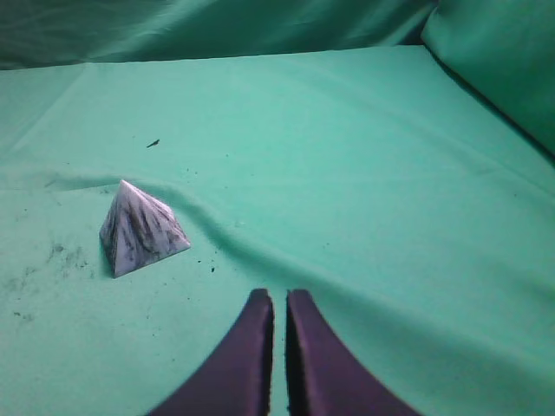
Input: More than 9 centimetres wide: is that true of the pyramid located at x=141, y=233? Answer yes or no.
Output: No
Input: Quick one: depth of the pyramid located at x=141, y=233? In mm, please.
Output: About 308 millimetres
